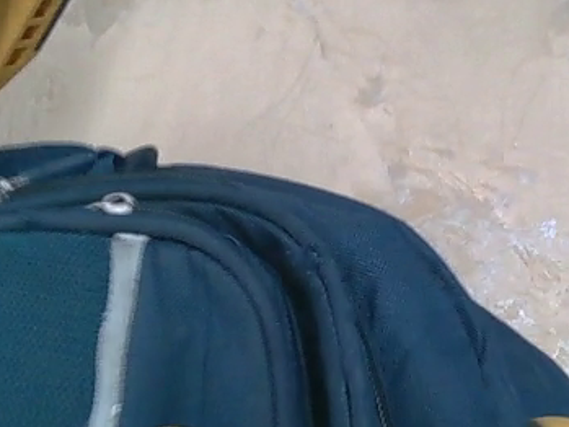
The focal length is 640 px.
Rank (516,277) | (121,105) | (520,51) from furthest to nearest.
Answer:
(121,105), (520,51), (516,277)

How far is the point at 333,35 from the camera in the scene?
0.39 m

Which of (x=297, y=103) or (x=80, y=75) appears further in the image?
(x=80, y=75)

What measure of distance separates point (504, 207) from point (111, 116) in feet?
0.83

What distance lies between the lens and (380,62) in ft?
1.20

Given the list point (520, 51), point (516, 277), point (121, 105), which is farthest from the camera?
point (121, 105)

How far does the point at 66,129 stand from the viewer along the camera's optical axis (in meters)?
0.42

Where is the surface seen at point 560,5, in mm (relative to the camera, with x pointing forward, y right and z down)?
(342, 155, -117)

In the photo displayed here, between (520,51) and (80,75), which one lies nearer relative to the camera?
(520,51)

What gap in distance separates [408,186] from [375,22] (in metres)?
0.12

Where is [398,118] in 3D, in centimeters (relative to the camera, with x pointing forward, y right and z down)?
(34.1, 6.2, -5.2)

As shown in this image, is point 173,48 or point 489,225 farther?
point 173,48

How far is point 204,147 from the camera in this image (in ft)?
1.24

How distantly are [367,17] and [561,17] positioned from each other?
113 mm

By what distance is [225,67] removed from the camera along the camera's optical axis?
0.40 metres

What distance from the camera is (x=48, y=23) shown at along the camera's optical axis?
0.26 metres

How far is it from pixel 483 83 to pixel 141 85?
0.22m

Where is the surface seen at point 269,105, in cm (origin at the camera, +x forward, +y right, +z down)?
(37.6, -0.8, -6.3)

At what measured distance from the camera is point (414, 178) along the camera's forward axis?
0.32 meters

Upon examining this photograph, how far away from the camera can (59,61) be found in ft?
1.51

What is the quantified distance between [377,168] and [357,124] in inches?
1.26

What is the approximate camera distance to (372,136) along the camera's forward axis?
34.1cm
